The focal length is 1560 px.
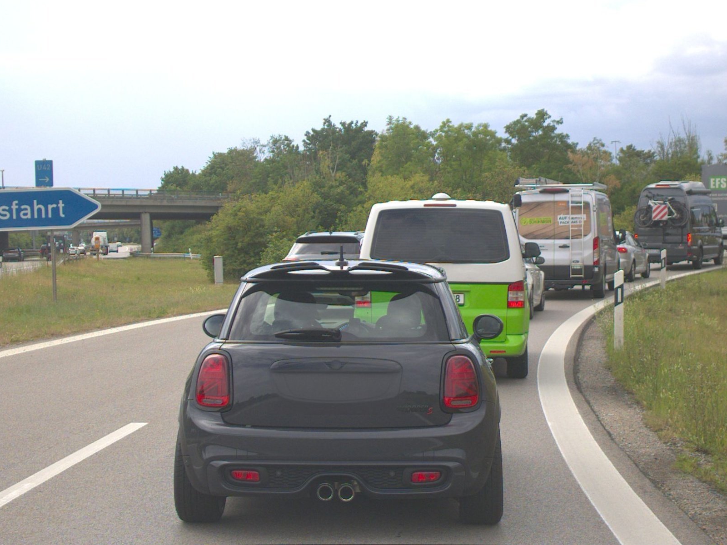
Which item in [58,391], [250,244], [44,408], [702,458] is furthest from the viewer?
[250,244]

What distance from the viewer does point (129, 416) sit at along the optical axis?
44.0ft

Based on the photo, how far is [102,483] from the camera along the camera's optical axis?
391 inches

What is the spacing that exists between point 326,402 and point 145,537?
3.99 feet

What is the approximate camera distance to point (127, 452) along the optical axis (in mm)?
11282

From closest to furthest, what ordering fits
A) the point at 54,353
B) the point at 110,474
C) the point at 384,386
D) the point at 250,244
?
the point at 384,386
the point at 110,474
the point at 54,353
the point at 250,244

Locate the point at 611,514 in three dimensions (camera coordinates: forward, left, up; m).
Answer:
(8.77, -1.39, -1.36)

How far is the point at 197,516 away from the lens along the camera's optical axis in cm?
793

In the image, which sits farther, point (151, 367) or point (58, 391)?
point (151, 367)

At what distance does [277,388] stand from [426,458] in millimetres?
824

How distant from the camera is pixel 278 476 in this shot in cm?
776

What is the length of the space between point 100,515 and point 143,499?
50 centimetres

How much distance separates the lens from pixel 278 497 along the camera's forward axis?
25.9 ft

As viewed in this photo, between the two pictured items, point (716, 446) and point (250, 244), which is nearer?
point (716, 446)

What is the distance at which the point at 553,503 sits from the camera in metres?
9.15

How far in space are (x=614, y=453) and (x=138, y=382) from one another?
6.73m

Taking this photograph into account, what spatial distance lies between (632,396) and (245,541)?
8554 millimetres

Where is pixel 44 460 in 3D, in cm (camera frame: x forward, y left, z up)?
(1084, 223, -130)

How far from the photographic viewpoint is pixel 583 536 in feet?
26.8

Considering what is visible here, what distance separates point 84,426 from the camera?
503 inches

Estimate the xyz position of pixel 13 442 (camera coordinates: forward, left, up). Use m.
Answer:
(11.84, 2.66, -1.28)

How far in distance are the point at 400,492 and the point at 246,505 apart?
1072 mm

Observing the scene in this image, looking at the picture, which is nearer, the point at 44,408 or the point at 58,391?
the point at 44,408
